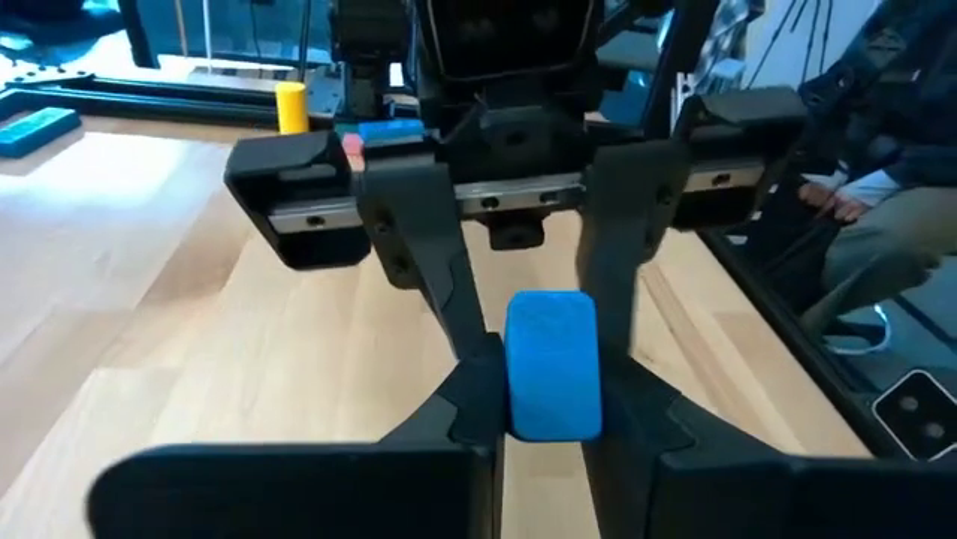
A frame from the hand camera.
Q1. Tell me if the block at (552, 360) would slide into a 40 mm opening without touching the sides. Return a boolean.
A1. true

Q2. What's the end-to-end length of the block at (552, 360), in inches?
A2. 1.0 in

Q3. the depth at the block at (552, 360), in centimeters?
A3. 8.2 cm

